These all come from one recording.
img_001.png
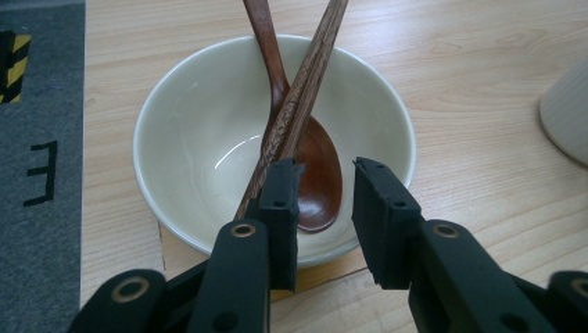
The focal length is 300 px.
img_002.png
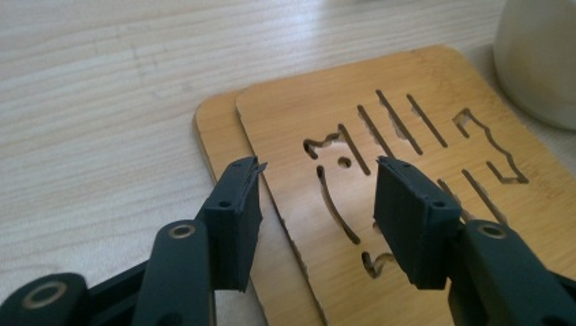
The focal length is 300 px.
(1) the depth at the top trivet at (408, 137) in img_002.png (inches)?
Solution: 5.7 inches.
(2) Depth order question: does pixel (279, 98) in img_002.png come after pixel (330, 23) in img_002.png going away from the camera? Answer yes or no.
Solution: No.
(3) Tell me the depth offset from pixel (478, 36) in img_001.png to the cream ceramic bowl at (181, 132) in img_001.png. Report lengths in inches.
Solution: -5.2 inches.
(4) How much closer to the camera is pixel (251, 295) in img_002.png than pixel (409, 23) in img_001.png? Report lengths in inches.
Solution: 7.0 inches.
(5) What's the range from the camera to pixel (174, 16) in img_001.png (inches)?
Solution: 10.6 inches.
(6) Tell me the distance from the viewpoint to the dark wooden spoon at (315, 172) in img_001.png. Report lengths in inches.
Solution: 6.5 inches.
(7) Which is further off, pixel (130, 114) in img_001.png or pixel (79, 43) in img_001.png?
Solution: Pixel (79, 43) in img_001.png.
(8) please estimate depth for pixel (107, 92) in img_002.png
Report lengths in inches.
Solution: 5.8 inches.
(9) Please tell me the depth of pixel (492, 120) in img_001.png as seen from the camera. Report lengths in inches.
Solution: 9.2 inches.
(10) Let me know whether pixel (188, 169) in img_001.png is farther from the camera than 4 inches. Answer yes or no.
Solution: Yes.
